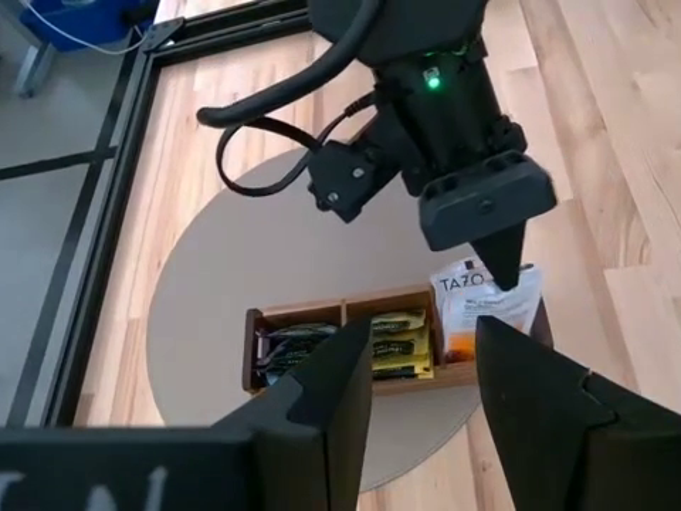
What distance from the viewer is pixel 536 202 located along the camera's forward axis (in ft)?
0.579

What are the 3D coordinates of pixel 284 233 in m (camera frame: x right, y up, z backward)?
(-0.060, 0.024, -0.512)

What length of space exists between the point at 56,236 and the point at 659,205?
210.2 cm

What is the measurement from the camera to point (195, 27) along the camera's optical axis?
2.413 ft

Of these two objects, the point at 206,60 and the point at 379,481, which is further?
the point at 206,60

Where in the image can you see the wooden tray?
[338, 315]

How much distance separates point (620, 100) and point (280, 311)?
0.417 meters

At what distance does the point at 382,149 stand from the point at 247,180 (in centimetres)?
35.0

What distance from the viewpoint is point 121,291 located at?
544 millimetres

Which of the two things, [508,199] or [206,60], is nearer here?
[508,199]

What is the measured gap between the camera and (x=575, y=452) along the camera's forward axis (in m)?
0.059

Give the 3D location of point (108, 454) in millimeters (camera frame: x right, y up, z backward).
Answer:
(-17, -15, -36)

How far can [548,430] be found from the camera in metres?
0.066

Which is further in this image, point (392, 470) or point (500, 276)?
point (392, 470)

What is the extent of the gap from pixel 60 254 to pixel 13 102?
1171 millimetres

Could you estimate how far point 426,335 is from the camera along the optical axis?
1.177 ft

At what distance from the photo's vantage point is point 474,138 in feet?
0.750

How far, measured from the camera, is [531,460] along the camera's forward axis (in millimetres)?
73
